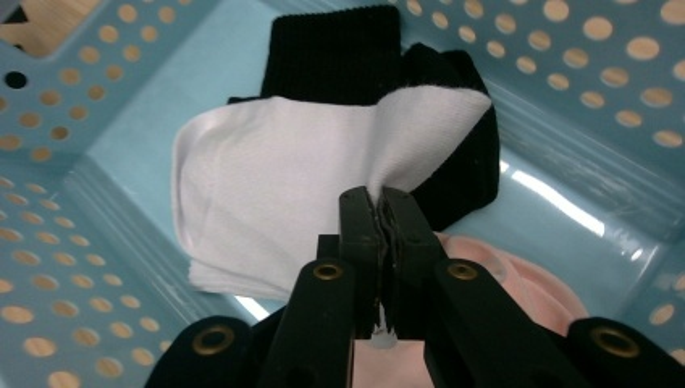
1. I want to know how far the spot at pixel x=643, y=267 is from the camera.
Around 143mm.
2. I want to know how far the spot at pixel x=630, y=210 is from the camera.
Around 148mm.
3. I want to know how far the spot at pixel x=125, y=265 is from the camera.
Around 180mm.
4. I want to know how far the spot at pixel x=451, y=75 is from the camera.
Around 149mm.
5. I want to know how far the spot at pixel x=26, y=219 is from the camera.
Around 160mm.
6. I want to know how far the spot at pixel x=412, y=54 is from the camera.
Around 162mm.
